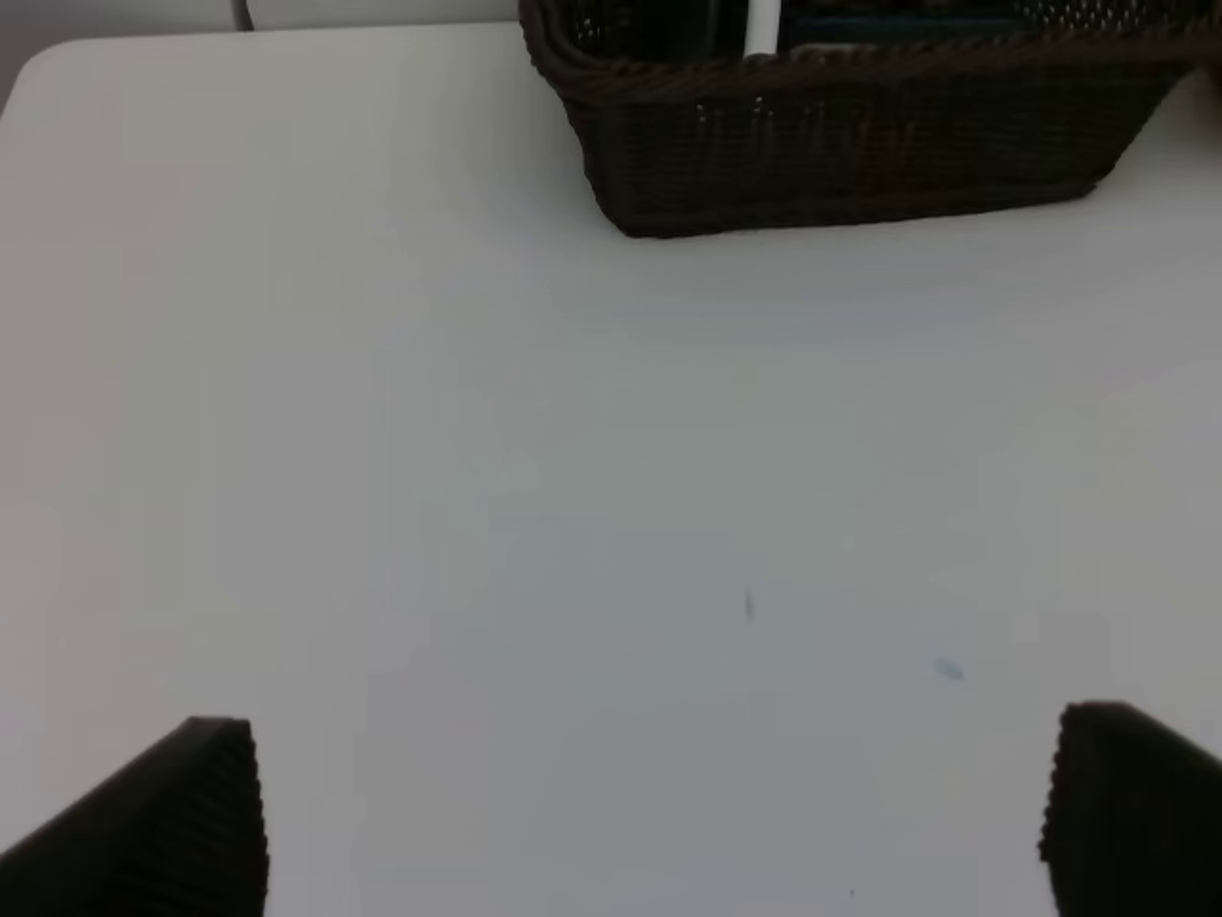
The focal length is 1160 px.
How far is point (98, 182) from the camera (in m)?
0.55
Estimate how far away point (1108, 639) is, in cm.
41.2
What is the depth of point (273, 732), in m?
0.40
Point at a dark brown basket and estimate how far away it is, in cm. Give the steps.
Pixel: (860, 134)
Edge pixels: (569, 118), (1146, 118)
Size in pixels = 1146 - 569 = 577 px
Actual size: about 24.2 cm
Distance = focal length * actual size / size in pixels = 1160 * 24.2 / 577 = 48.7 cm
